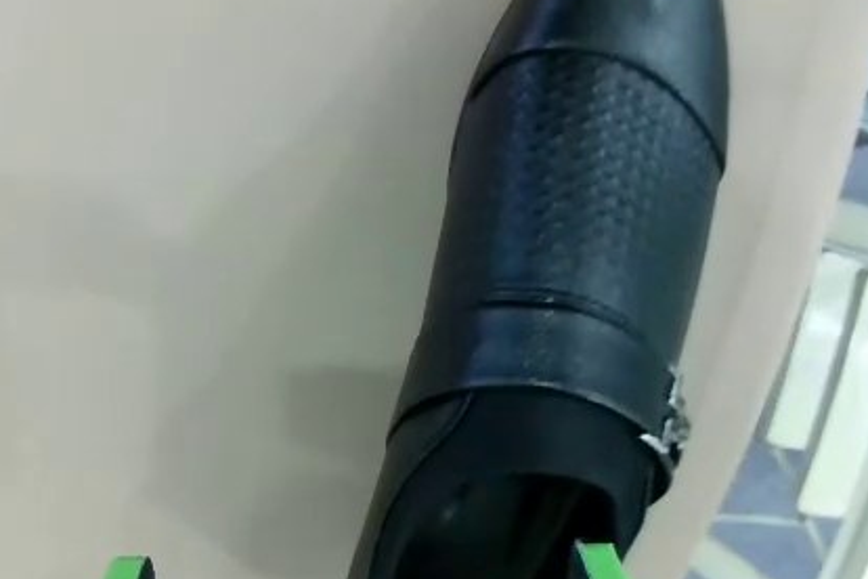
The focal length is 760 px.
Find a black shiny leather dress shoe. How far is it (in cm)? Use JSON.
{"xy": [535, 431], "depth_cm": 16.4}
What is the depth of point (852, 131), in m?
0.235
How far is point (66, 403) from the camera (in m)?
0.271
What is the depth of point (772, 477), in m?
1.254
